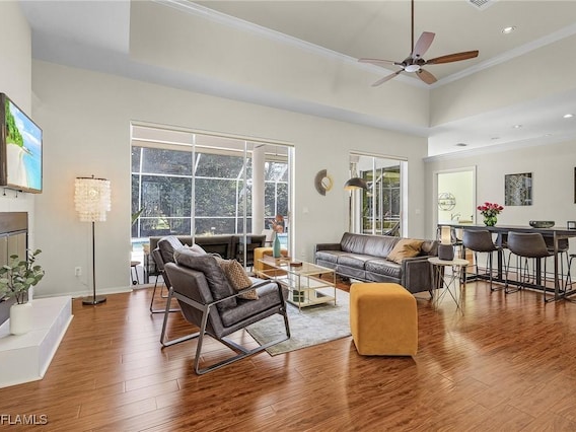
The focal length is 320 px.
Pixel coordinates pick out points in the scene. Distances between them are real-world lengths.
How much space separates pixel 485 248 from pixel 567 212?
2749mm

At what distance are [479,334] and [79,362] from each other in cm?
374

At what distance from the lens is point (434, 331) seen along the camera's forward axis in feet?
10.9

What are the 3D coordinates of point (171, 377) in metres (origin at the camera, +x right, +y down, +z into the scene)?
(-0.87, 1.22, 2.44)

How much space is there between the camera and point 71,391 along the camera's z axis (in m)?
2.28

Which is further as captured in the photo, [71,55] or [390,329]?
[71,55]

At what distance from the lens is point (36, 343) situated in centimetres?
250

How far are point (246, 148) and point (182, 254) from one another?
364 centimetres

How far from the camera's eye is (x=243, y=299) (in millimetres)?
2812

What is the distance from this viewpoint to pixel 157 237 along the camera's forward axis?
5.34 meters

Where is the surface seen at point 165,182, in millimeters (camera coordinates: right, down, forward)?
(-2057, -575, 5476)

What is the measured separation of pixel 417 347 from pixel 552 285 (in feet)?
13.6

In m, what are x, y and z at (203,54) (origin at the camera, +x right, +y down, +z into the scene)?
(-1.24, -2.39, 4.75)

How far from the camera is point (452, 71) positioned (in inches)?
244

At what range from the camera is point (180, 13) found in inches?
181

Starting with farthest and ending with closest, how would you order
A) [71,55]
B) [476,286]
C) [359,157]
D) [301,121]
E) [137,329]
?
[359,157], [301,121], [476,286], [71,55], [137,329]

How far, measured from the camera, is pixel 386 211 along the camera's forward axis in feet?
27.0

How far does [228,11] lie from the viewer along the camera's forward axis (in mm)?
4697

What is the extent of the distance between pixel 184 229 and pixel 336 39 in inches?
164

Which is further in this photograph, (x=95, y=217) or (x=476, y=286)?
(x=476, y=286)

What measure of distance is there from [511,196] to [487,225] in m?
2.40

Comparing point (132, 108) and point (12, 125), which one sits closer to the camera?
point (12, 125)

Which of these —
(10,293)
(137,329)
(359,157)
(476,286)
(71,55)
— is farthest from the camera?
(359,157)
